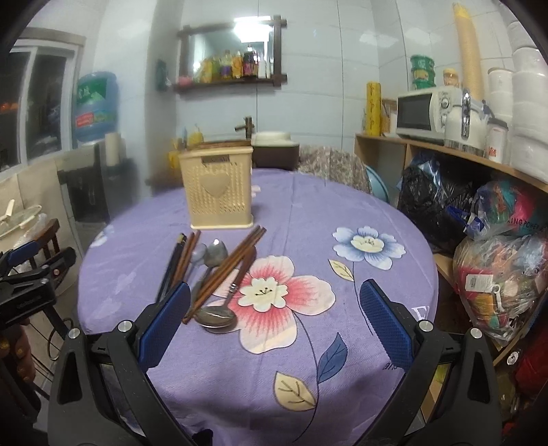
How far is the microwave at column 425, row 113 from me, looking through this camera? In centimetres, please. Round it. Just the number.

67

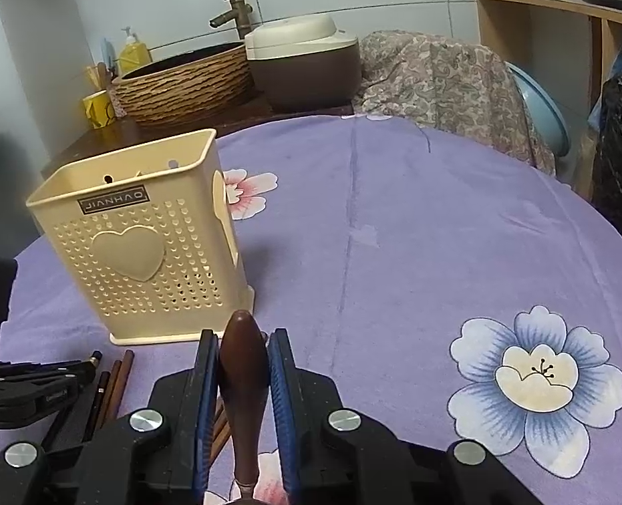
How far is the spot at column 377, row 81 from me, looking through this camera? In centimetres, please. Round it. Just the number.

84

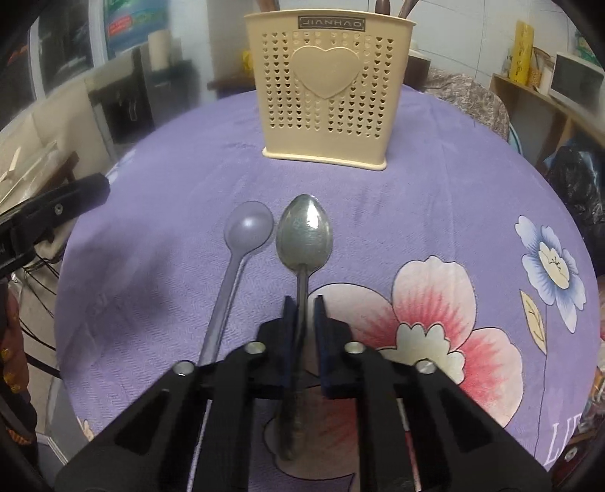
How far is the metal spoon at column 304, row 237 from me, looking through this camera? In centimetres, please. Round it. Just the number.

14

